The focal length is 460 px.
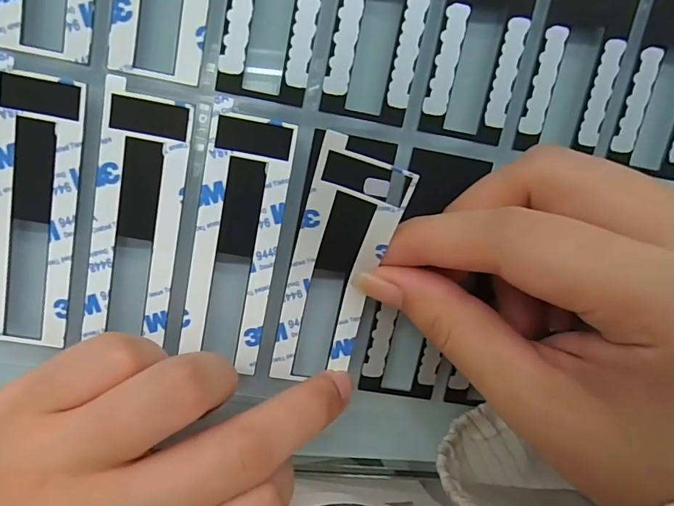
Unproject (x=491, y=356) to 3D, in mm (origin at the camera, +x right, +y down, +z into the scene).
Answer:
(42, 28, 131)

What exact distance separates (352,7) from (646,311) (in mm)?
112

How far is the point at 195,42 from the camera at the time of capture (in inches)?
5.28

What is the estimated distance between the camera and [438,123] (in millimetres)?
152

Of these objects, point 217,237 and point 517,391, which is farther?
point 217,237

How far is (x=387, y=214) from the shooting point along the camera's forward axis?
0.13 metres

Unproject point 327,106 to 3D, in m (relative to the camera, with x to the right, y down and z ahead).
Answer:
(-0.003, -0.046, 0.145)

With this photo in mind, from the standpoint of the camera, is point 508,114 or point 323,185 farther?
point 508,114

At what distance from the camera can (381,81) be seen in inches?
5.74

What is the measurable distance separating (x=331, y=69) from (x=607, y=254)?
91mm

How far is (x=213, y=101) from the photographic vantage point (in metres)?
0.14

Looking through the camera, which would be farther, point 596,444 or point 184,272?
point 184,272

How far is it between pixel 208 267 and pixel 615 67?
14.7 cm

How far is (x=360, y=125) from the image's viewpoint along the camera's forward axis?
14.8 cm

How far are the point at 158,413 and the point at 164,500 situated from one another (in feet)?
0.07

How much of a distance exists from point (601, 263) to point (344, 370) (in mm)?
90

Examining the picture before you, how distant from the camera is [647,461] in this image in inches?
4.47

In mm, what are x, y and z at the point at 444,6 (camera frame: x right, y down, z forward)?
(32, -76, 144)

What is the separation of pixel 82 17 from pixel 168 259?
76 millimetres

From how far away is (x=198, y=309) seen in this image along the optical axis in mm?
152

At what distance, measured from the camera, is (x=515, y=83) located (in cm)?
15.2
